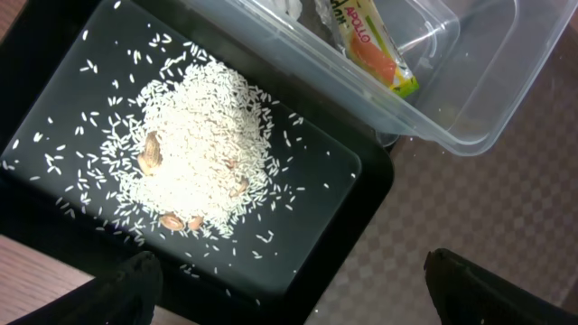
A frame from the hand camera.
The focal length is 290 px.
### how much further does the gripper need to advance to be level with the black tray at 49,25
Looks like 14.9 cm.

### teleop check: sideways distance from claw to the black tray at 49,25?
Estimate: 16.5 cm left.

